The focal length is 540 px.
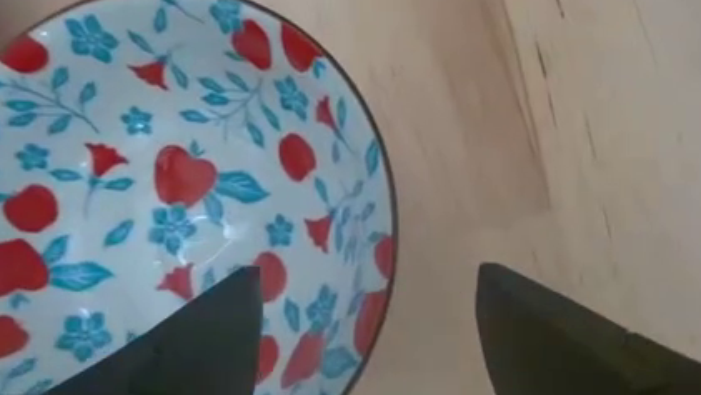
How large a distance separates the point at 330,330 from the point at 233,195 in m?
0.056

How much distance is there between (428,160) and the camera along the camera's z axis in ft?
0.566

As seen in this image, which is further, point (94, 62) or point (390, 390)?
point (390, 390)

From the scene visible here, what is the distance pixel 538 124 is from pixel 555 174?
1.6 cm

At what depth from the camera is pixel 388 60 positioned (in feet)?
0.582

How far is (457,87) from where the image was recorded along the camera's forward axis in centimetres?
17.4

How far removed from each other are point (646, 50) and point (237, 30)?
0.411ft

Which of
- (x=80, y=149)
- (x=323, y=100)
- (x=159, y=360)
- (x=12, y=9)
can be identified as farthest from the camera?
(x=12, y=9)

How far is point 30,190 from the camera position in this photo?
149mm

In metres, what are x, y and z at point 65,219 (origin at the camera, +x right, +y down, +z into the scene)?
(-0.086, 0.007, 0.158)

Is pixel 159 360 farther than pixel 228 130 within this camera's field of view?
No

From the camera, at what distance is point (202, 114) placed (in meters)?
0.161

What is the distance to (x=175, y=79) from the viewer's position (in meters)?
0.152

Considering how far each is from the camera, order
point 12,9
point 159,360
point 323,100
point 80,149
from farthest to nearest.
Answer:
point 12,9
point 80,149
point 323,100
point 159,360

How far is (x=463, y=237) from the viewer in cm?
16.9

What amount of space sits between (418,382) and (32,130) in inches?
5.24

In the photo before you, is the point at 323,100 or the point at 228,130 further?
the point at 228,130

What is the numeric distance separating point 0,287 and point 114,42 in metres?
0.074

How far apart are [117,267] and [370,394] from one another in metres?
0.088

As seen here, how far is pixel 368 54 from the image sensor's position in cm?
17.8

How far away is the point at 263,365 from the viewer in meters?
0.150

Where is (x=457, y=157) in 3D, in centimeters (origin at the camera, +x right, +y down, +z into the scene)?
(3.3, -1.3, 17.2)

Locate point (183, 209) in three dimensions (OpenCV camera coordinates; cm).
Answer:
(-5.2, 0.4, 16.7)
